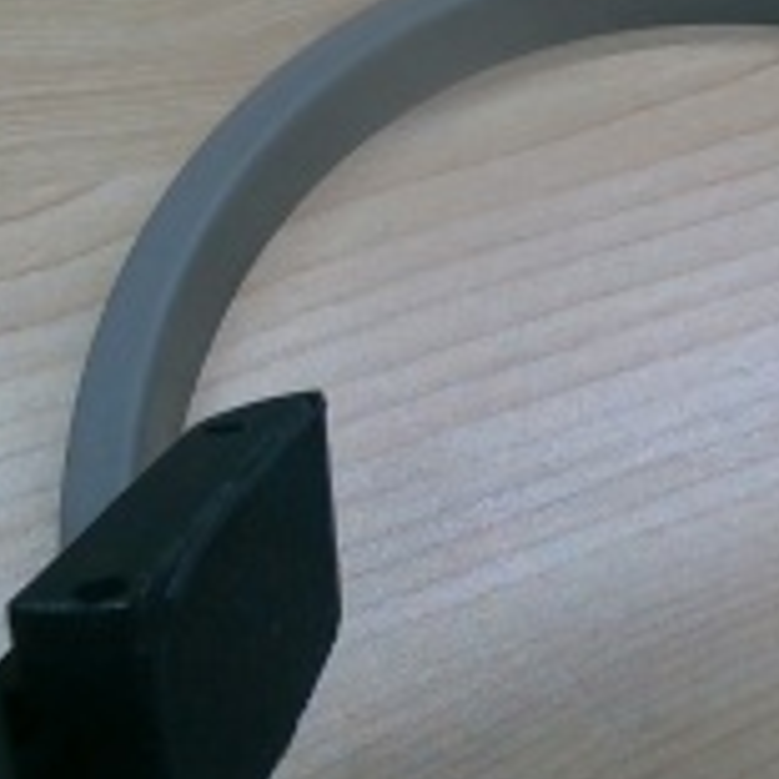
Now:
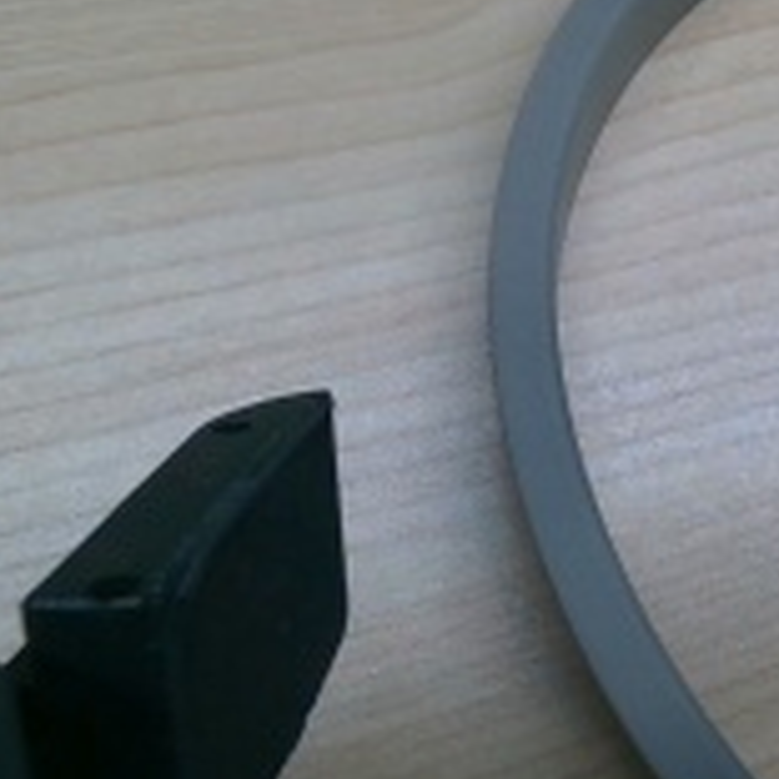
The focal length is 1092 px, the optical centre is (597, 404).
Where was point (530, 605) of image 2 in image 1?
out of view
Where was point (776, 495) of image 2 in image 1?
[413, 694]
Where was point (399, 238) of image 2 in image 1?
out of view
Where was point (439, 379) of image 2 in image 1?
hidden
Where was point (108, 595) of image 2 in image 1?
on the gripper
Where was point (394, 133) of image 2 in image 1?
out of view
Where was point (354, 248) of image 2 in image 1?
out of view
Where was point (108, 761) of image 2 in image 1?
on the gripper
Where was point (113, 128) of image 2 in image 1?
out of view
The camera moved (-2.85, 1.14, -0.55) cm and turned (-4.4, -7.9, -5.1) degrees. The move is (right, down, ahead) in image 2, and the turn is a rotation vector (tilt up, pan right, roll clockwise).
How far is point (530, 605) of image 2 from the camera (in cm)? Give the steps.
Match in image 1: out of view, so can't triangulate
Depth by eye ≈ 12.8 cm
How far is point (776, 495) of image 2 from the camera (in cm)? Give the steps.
Match in image 1: (413, 694)
Lens distortion: small
Without the rotation = (413, 694) rotated by (4.4, 7.9, 5.1) degrees = (546, 592)
Shift in x = 546 − 776 = -230 px
Pixels from centre = 546 − 597 = -51 px
Depth = (focal length × move right − pixels from centre × move ahead) / shift = (1092 × (-2.85) − (-51) × (-0.55)) / (-230) = (-3112.2 − 28.05) / (-230) = -3140.25 / (-230) = 13.7 cm
